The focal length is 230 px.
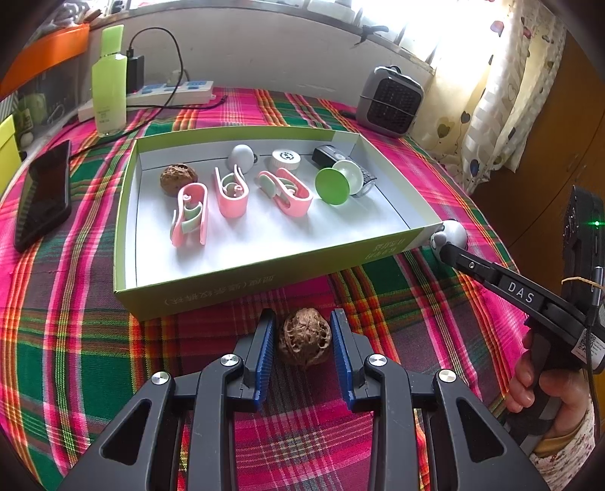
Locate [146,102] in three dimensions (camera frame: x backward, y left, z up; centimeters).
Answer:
(-24.2, 24.3, 24.0)

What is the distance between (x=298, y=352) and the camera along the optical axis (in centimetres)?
10.2

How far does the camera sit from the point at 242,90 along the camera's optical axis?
0.369 m

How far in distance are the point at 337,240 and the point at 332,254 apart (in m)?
0.051

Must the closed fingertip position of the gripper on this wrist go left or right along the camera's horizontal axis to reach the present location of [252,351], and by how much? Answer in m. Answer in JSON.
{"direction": "left", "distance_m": 0.020}

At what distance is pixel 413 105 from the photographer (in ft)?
1.088

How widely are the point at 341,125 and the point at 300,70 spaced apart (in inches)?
10.01

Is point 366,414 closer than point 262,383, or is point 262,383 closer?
point 262,383

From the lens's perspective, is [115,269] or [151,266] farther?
[151,266]

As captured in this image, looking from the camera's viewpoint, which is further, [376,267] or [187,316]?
[376,267]

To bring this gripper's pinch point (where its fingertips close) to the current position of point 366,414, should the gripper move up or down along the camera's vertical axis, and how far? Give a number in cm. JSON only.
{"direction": "down", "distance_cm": 5.5}

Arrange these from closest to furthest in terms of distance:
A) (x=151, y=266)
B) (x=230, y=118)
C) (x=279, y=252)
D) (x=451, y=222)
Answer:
(x=151, y=266) → (x=279, y=252) → (x=451, y=222) → (x=230, y=118)

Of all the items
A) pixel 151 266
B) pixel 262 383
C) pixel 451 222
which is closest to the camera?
pixel 262 383

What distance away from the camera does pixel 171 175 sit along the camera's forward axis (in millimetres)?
142

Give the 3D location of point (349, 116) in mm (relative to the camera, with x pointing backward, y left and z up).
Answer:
(-397, -94, 278)

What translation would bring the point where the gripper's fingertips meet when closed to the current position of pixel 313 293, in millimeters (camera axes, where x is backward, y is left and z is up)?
(-15, -7, 11)

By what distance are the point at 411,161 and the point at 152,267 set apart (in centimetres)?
39.8

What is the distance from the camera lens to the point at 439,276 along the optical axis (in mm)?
190

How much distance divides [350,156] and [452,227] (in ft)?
0.479

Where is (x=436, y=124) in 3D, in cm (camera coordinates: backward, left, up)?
(-53.7, -40.8, 40.0)

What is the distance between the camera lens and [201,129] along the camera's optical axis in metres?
0.168

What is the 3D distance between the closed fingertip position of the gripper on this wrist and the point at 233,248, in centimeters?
6.3

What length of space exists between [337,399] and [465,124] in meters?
0.826

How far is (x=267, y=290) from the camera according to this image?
0.444 feet

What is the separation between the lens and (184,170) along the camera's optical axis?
147 millimetres

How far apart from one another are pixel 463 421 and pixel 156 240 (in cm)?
18.4

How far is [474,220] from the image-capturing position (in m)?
0.298
